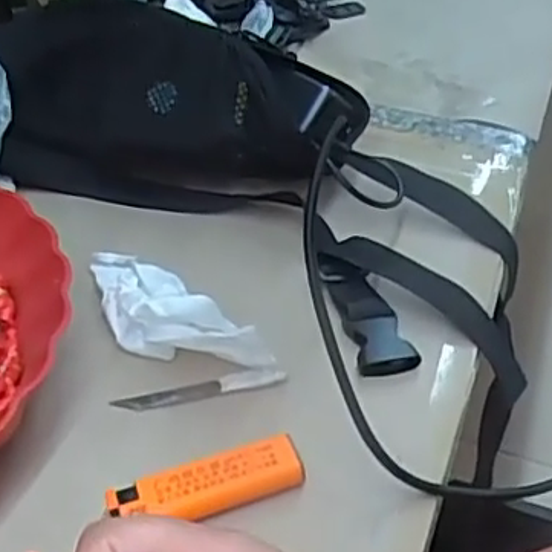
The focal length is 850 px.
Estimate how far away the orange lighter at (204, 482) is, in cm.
36.1
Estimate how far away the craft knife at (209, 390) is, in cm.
41.0
